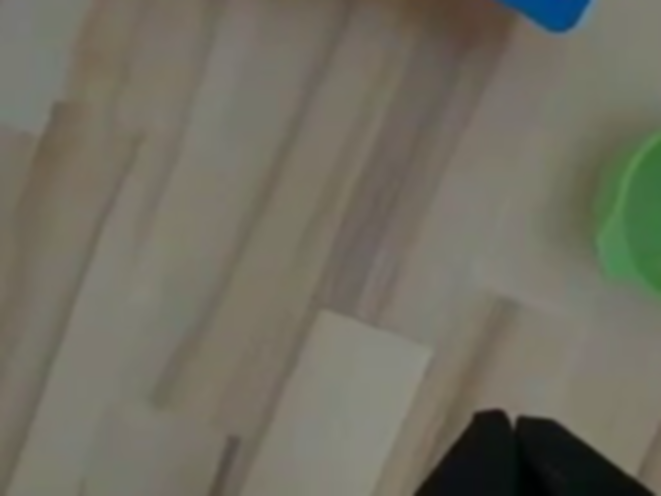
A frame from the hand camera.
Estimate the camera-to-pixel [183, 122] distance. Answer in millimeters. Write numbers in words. two hundred sixty-five millimetres
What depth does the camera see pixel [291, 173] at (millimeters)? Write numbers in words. two hundred seventy millimetres
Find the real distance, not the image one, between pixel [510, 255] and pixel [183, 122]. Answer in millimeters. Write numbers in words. one hundred thirteen millimetres
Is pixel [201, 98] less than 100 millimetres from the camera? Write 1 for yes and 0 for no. 0
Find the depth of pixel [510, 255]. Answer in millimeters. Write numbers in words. two hundred seventy-nine millimetres
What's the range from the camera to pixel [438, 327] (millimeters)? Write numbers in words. two hundred eighty-one millimetres
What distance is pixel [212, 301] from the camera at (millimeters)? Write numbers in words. two hundred seventy-four millimetres
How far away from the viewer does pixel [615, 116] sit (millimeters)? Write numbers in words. two hundred seventy-five millimetres
